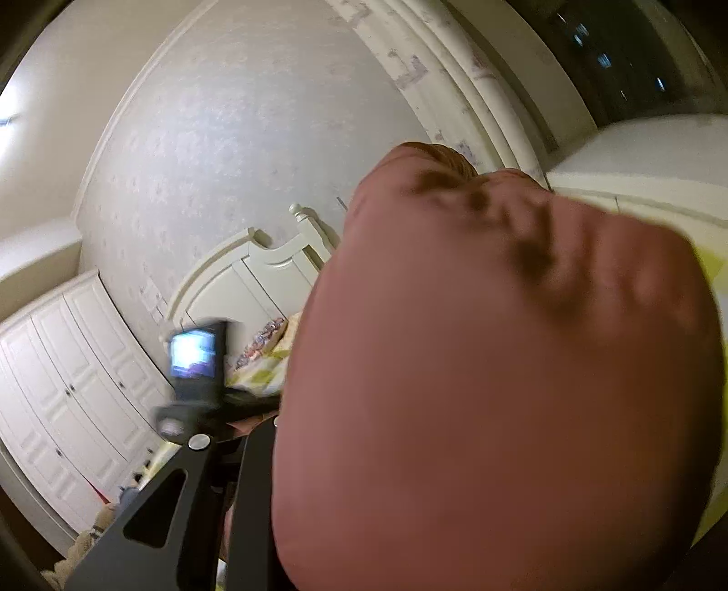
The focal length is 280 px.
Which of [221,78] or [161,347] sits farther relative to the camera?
[161,347]

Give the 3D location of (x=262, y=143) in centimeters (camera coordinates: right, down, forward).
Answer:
(-52.2, -78.5, 118.1)

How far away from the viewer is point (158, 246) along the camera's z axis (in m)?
1.514

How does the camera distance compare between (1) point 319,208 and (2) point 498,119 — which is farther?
(1) point 319,208

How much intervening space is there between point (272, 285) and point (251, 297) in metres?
0.167

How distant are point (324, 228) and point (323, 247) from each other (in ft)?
0.299

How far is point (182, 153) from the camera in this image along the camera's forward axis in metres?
1.239

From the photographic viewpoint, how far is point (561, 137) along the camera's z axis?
56.2 centimetres

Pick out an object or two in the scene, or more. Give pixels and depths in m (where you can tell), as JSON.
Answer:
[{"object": "white headboard", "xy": [255, 277], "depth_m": 1.457}, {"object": "lit screen", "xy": [194, 359]}]

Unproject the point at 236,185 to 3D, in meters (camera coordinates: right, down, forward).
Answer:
(-0.691, -0.610, 1.289)

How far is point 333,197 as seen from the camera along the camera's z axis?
1265 mm

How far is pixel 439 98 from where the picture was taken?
0.759 meters

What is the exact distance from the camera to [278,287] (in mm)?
1460

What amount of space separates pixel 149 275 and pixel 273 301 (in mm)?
1120

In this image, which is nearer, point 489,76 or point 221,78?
point 489,76

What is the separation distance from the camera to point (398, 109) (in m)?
1.046

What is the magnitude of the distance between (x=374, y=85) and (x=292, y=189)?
650 mm

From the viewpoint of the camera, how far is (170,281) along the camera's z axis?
5.272 feet
